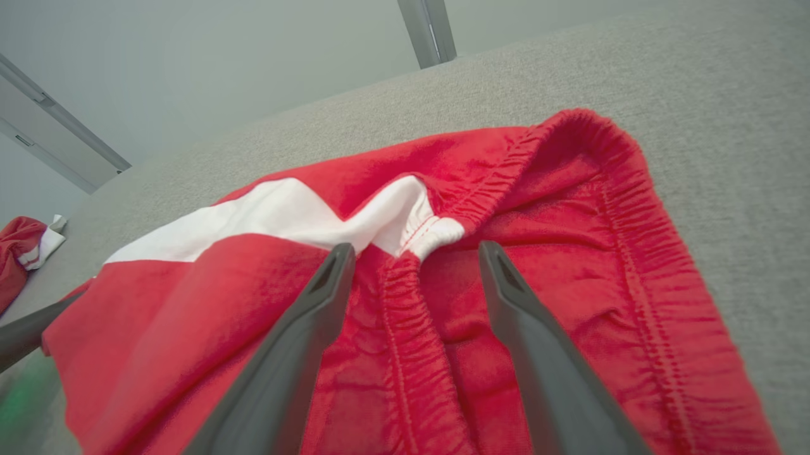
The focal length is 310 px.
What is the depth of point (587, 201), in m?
0.118
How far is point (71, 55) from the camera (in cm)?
66.5
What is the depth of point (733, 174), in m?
0.113
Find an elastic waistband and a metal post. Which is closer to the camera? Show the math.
Elastic waistband: at (405, 272), depth ≈ 10.7 cm
Metal post: at (427, 31), depth ≈ 53.4 cm
Comparison: 10.7 < 53.4
Answer: elastic waistband
